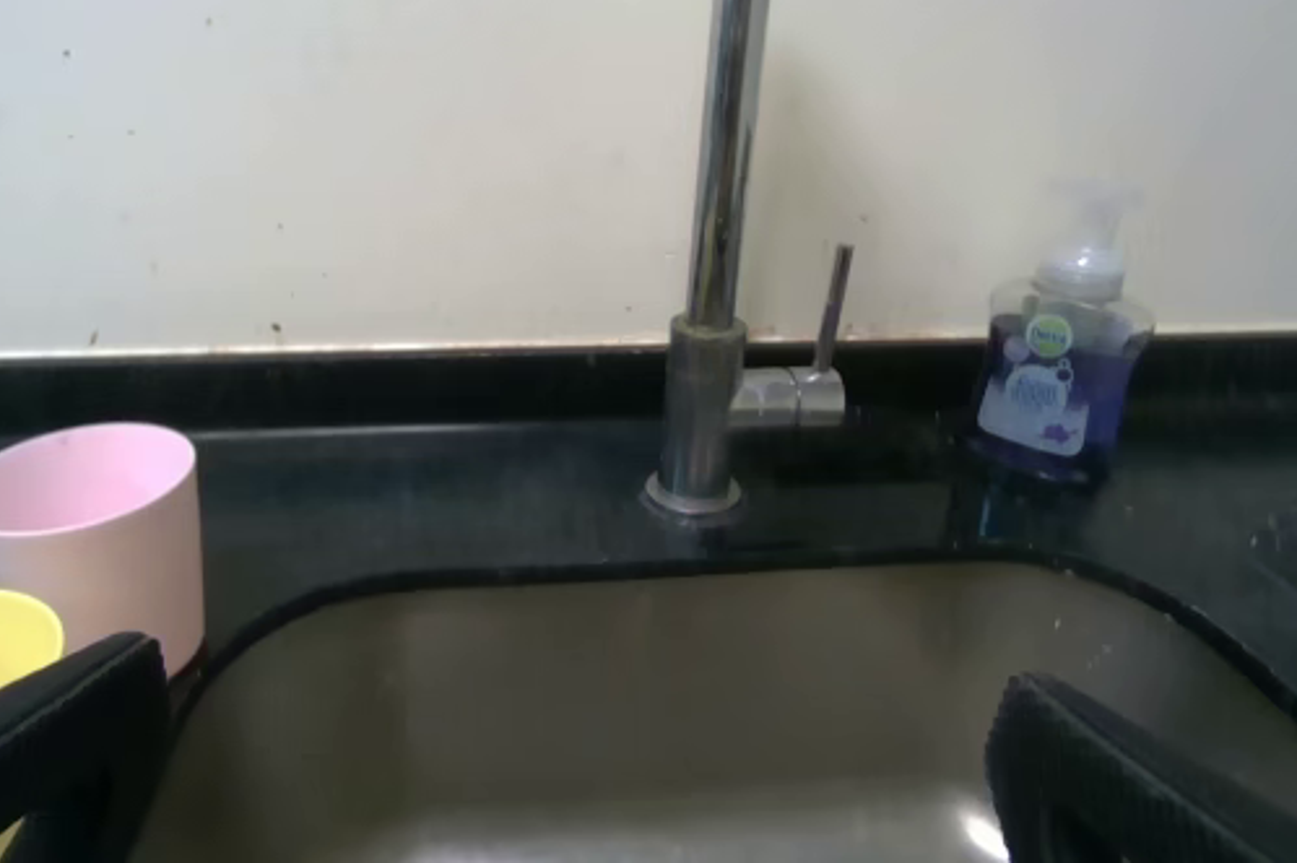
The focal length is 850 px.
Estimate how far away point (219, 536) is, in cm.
39.8
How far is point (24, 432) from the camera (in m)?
0.471
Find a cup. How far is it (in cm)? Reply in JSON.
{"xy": [66, 552], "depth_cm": 27.0}
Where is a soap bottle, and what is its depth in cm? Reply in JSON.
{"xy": [1069, 334], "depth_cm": 45.1}
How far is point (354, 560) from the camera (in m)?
0.384
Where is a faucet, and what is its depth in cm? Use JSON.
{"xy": [718, 396], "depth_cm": 40.8}
